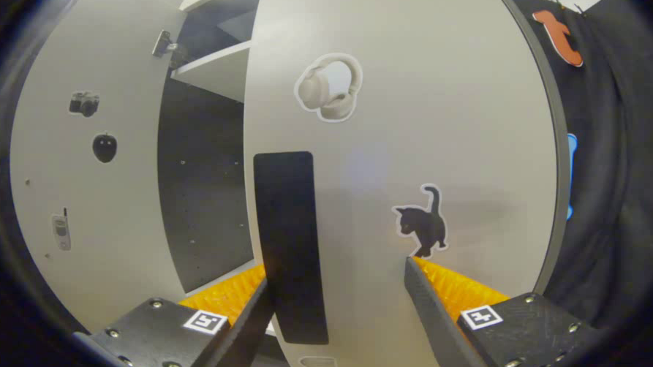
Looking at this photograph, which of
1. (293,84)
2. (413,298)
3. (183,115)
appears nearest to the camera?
(413,298)

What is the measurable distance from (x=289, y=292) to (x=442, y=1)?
0.946 feet

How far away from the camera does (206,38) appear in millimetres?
339

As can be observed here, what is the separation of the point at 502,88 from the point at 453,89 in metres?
0.044

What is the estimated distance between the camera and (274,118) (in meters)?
0.162

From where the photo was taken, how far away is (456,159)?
5.41 inches

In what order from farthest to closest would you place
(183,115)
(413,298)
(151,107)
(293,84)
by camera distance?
(183,115) → (151,107) → (293,84) → (413,298)

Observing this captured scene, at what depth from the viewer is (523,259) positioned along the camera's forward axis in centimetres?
12.6

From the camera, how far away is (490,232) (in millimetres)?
133

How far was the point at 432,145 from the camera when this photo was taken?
14.1 centimetres

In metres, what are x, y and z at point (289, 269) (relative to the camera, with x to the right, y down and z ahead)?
(-0.023, 0.059, 0.132)

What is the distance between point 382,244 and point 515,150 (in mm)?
123

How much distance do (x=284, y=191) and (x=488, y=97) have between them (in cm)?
15.8

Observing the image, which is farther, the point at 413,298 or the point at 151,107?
the point at 151,107

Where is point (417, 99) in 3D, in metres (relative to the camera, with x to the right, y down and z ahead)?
(0.062, -0.064, 0.141)

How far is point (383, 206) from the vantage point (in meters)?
0.150

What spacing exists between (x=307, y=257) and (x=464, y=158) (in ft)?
0.405

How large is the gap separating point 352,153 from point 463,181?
0.078 m

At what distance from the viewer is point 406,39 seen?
138 millimetres

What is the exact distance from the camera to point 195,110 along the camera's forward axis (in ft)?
1.211

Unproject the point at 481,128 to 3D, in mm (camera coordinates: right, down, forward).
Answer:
(106, -41, 132)

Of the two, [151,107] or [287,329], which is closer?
[287,329]
